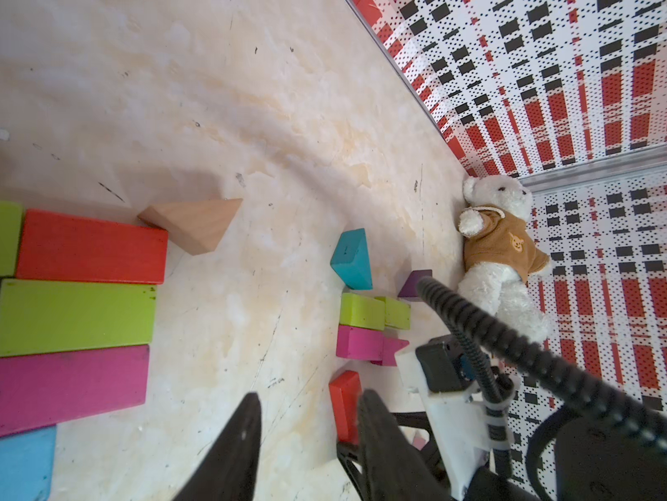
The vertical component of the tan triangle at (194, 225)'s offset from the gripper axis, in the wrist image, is 26 mm up.
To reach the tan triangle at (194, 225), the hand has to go left.
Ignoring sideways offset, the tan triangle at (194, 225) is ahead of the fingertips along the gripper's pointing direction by 86 mm.
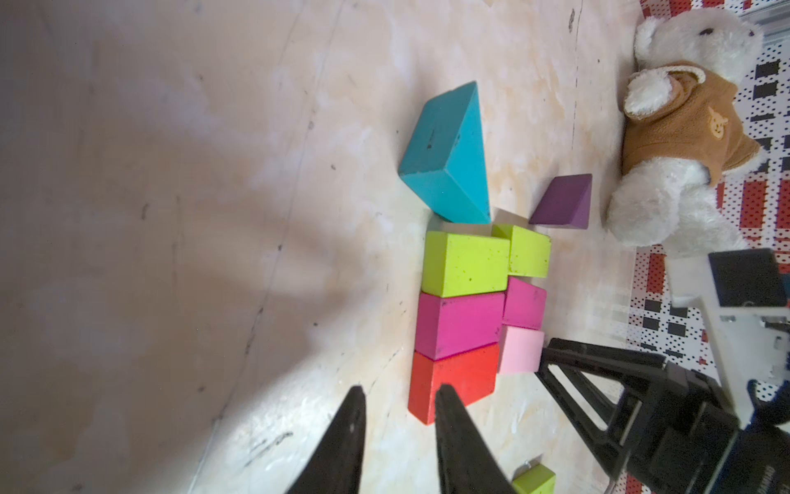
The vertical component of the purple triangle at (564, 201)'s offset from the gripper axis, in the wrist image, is 19 mm up.
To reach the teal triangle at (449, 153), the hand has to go right.
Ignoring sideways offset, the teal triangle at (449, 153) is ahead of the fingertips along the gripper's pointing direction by 49 mm.
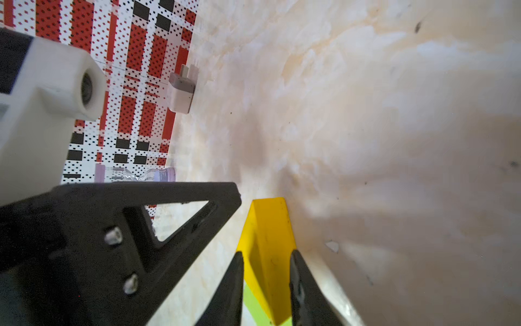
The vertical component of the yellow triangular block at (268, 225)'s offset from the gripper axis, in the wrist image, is 10 mm up.
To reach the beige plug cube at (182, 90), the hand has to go left.
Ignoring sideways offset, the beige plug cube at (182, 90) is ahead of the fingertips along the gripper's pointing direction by 204 mm.
